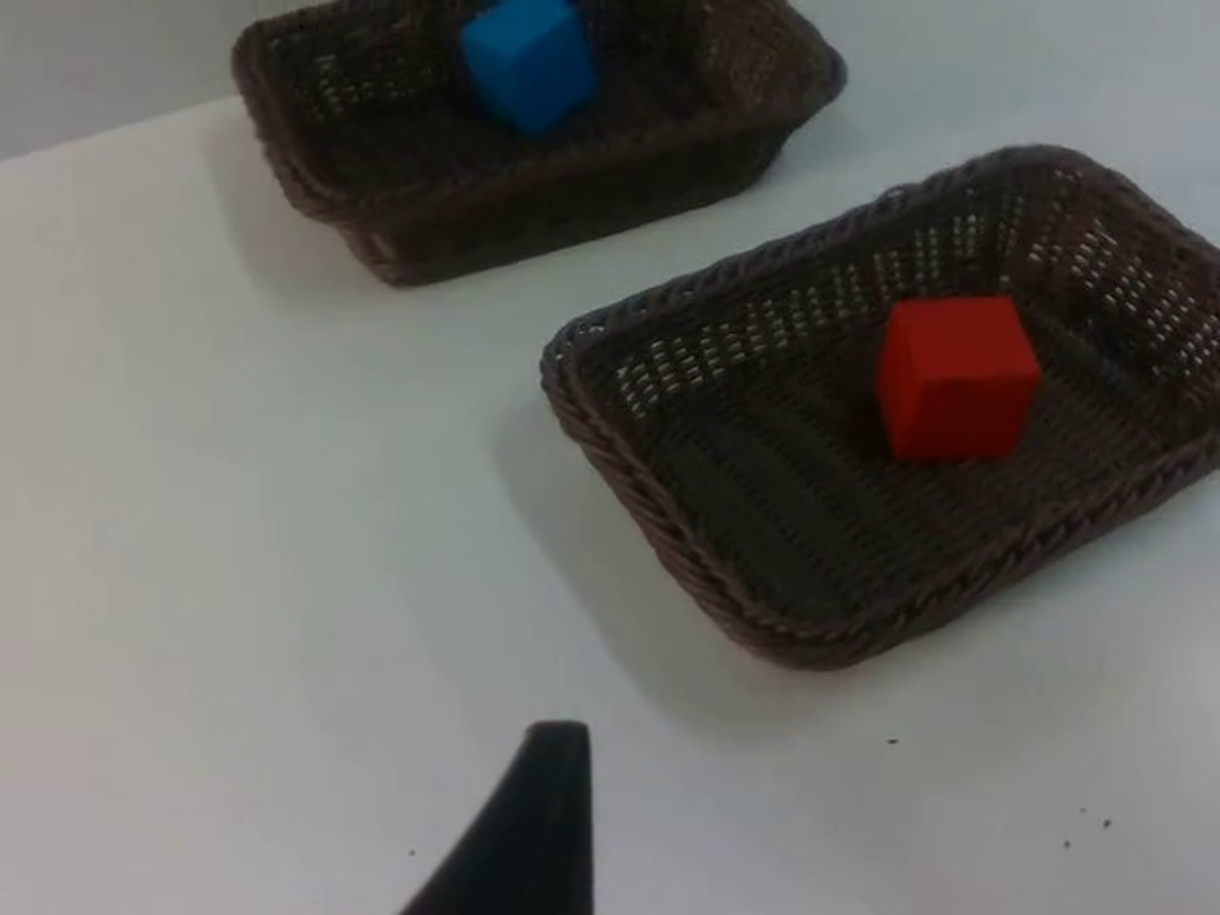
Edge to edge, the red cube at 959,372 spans 68 millimetres.
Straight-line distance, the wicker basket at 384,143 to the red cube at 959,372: 358 millimetres.
